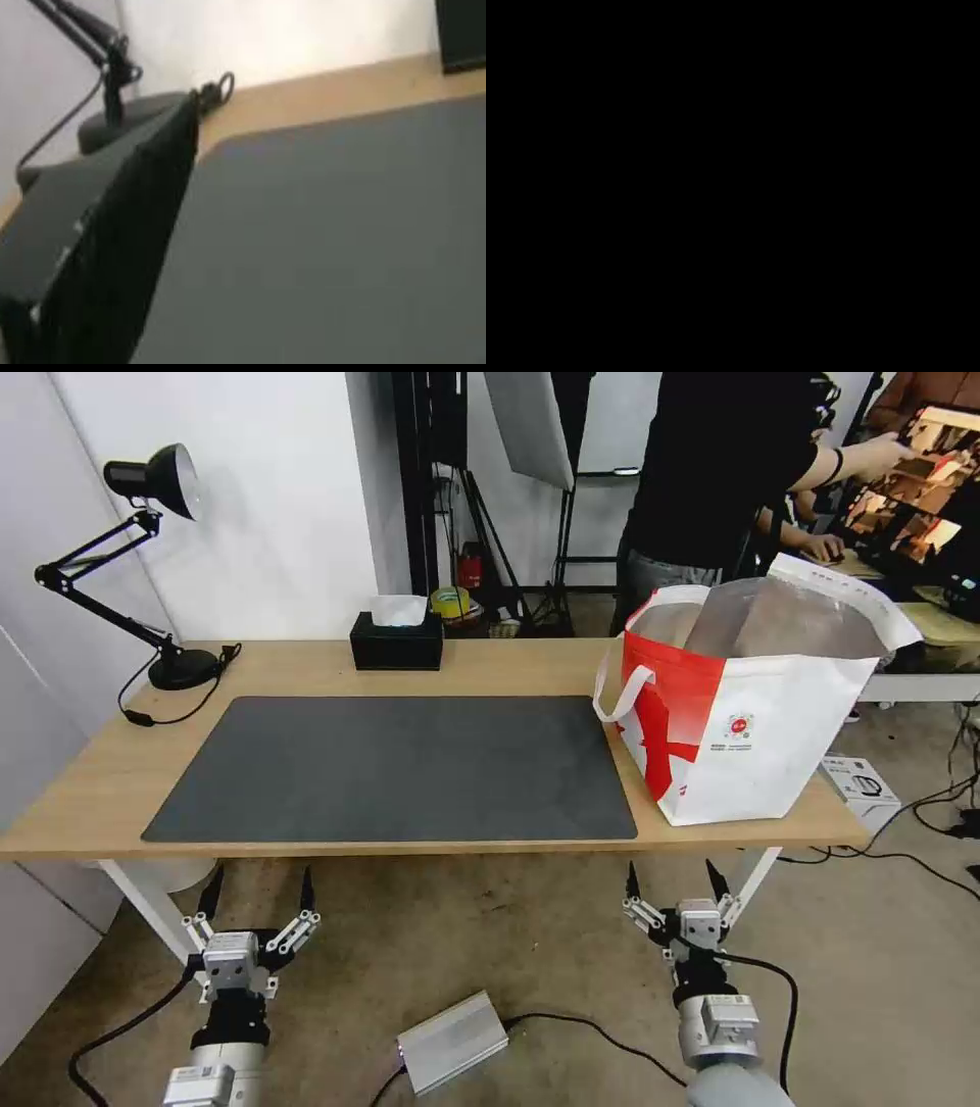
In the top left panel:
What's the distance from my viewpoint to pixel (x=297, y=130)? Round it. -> About 0.64 metres from the camera.
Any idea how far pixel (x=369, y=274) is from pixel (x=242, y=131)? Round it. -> Straight line: 0.36 metres.
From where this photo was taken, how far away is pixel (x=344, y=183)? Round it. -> Maybe 0.48 metres.
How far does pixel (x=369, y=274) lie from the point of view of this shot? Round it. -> 0.35 metres from the camera.
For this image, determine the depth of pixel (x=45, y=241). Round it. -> Approximately 0.10 metres.
